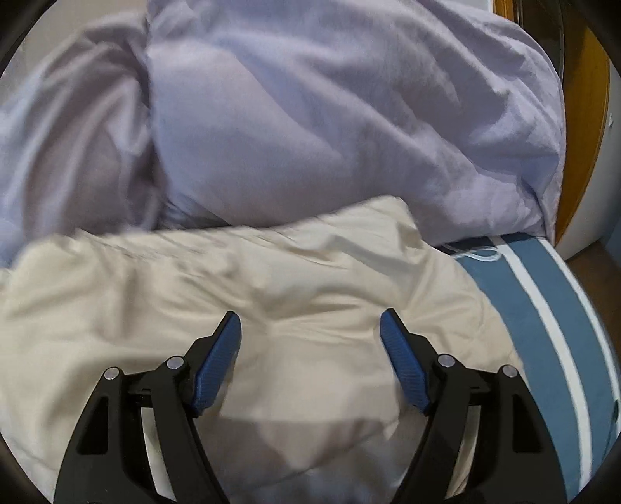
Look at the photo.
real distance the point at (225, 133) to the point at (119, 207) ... 0.154m
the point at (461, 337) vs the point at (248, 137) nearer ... The point at (461, 337)
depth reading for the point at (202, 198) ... 0.182m
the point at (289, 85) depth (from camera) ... 0.132m
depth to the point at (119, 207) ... 0.192m
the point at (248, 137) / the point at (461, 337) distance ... 0.182m
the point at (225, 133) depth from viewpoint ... 0.147m
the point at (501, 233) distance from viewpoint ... 0.229m
